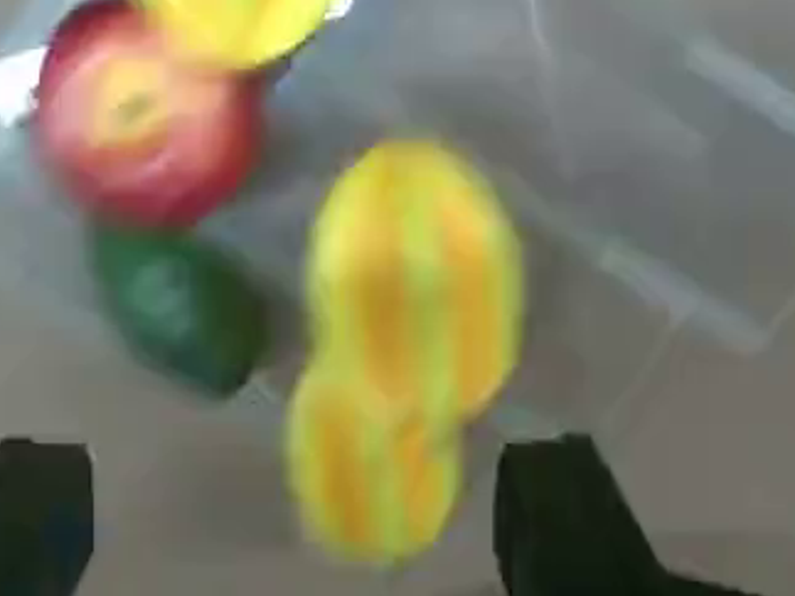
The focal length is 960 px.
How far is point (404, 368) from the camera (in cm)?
31.8
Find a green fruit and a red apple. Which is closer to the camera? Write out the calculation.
Green fruit: at (183, 301), depth: about 38.0 cm
Red apple: at (148, 136), depth: about 29.7 cm
Depths: 29.7 < 38.0
Closer to the camera: red apple
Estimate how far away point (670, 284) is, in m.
0.48
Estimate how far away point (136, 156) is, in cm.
29.6
